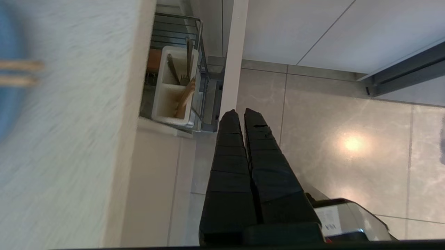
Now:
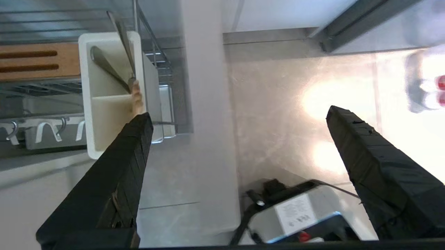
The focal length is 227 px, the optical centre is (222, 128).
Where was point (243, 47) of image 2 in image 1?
[299, 78]
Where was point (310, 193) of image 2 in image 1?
[340, 206]
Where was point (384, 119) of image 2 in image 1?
[414, 164]
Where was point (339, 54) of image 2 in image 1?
[381, 100]
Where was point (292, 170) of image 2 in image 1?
[322, 190]
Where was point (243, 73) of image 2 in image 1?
[295, 99]
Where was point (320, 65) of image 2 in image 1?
[362, 105]
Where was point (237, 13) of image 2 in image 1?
[307, 52]
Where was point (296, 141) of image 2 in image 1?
[329, 165]
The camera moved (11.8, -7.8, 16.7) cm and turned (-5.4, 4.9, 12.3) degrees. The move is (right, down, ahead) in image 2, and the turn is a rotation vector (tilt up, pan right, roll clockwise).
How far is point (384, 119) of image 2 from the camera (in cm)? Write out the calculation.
In image 1: (414, 164)
Lens distortion: small
Corrected for the turn = (414, 164) rotated by (5.4, -4.9, -12.3) degrees = (383, 104)
Shift in y = 104 - 119 = -15 px
Pixels from centre = 104 - 128 = -24 px
Depth = (focal length * move down - pixels from centre * move ahead) / shift = (227 * (-7.8) - (-24) * 16.7) / (-15) = (-1770.6 - (-400.8)) / (-15) = -1369.8 / (-15) = 91.3 cm
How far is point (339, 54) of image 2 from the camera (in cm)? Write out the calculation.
In image 1: (381, 100)
Lens distortion: small
Corrected for the turn = (381, 100) rotated by (5.4, -4.9, -12.3) degrees = (346, 50)
Shift in x = 346 - 339 = 7 px, too small to triangulate
Depth ≈ 88.3 cm
